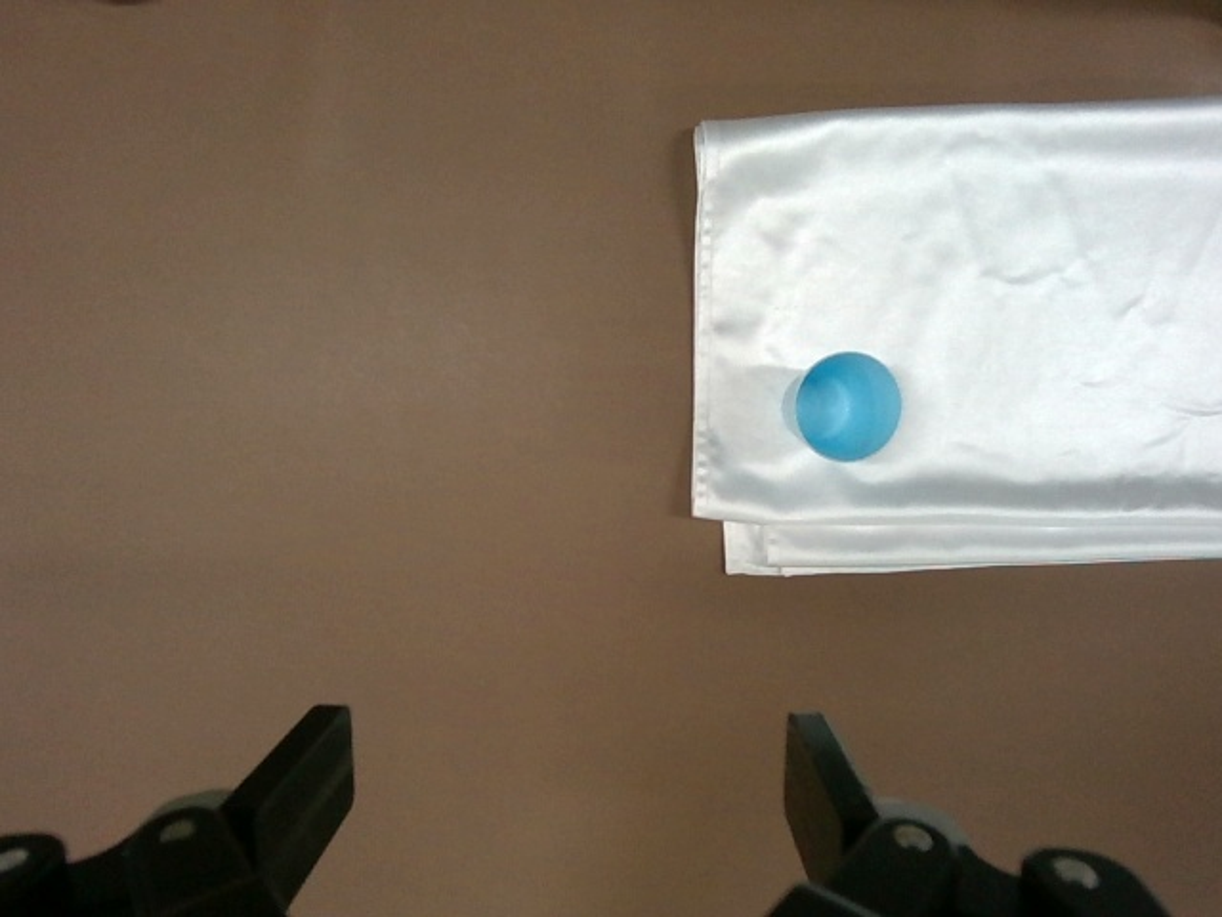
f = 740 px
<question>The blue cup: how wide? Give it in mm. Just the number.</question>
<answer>70</answer>
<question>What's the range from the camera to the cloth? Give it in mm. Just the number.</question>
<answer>576</answer>
